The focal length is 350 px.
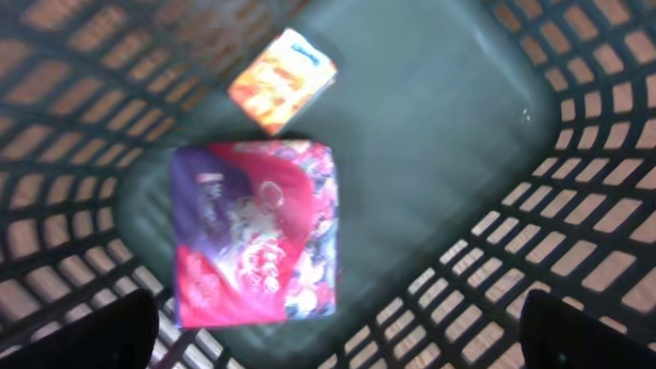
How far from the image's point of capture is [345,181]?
0.31 meters

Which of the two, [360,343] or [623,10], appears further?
[360,343]

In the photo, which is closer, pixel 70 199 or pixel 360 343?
pixel 70 199

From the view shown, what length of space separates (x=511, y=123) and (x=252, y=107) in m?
0.23

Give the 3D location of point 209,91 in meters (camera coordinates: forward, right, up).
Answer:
(0.272, -0.093, 0.073)

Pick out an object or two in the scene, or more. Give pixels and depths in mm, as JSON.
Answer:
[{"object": "pink packet", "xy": [255, 230], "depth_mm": 241}]

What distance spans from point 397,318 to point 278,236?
11.8cm

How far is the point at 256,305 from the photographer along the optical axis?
243 millimetres

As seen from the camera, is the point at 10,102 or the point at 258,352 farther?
the point at 258,352

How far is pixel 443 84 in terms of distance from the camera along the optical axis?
306 mm

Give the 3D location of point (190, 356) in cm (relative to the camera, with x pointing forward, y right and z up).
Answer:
(25.5, -10.2, -12.7)

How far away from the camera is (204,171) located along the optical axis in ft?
0.79

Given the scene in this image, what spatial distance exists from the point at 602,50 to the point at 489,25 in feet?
0.30

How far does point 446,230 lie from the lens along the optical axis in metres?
0.31

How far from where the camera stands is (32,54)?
14.4 cm

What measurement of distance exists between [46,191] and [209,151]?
98 millimetres

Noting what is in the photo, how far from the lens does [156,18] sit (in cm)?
17.6

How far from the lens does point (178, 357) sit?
0.25 m
